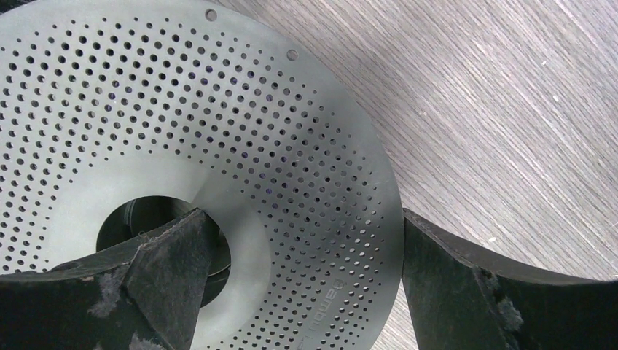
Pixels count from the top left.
- Identify whether the grey spool is left or right of the gripper in the image.
= left
- Tell me the distance from the viewpoint to the grey spool. Measure in centimetres. Number only.
= 11.2
